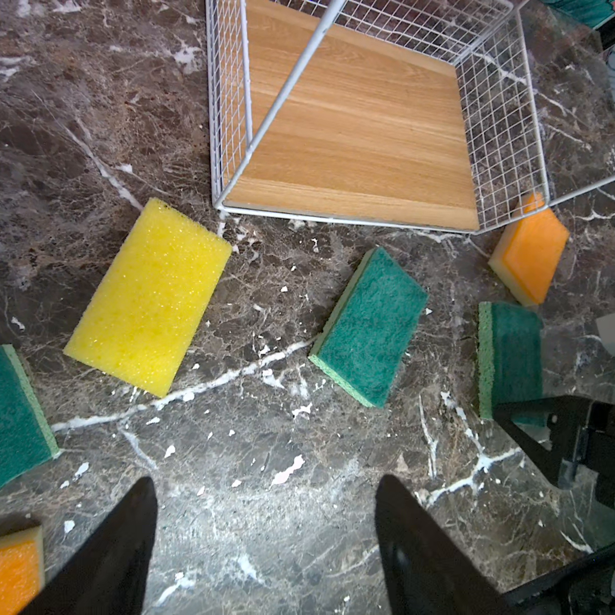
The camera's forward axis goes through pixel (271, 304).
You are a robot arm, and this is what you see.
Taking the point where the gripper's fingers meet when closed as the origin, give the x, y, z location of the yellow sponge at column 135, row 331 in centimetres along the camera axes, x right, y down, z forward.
[-8.4, -3.0, 13.4]
